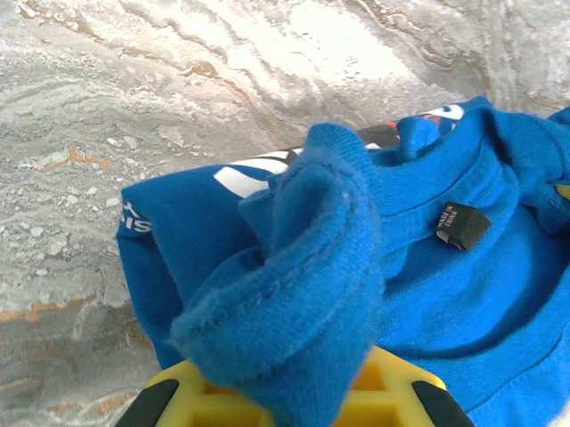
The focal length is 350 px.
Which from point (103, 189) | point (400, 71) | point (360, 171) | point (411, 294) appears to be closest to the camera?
point (360, 171)

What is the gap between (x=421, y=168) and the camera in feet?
0.368

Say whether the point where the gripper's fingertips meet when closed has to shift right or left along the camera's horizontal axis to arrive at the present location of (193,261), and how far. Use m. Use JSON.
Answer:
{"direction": "left", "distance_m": 0.027}

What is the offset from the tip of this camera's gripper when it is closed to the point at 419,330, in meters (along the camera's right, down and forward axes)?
(0.037, -0.001, 0.010)

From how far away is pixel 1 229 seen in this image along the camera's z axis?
0.109m

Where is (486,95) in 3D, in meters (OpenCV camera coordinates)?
(0.142, -0.085, 0.249)

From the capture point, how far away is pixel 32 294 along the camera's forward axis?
0.361ft

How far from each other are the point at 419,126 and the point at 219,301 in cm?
9.5

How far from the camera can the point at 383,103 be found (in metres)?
0.198

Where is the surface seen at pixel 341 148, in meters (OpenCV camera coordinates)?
(0.012, -0.015, 0.081)

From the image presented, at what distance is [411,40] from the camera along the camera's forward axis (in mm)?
218

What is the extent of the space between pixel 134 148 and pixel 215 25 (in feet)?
0.226

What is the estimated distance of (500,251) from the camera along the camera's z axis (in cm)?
12.4

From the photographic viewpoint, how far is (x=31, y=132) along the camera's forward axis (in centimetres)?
11.6

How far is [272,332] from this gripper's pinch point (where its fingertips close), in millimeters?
43

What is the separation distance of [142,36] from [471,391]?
0.567 ft

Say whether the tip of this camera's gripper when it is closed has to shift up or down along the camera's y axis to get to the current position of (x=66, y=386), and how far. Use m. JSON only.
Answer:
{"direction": "down", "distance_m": 0.020}

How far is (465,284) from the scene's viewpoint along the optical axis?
4.42 inches

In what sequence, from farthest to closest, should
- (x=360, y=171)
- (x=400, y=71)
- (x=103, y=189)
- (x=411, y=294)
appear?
(x=400, y=71) → (x=103, y=189) → (x=411, y=294) → (x=360, y=171)

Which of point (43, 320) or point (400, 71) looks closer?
point (43, 320)

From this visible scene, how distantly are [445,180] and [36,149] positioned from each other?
0.138 meters

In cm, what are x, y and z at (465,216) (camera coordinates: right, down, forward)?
(5.6, 0.1, 11.0)

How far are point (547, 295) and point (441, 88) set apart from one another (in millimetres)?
148

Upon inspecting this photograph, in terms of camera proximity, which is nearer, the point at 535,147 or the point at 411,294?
the point at 411,294

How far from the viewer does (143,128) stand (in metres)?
0.134

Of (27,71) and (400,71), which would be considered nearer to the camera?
(27,71)

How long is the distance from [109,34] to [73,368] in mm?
121
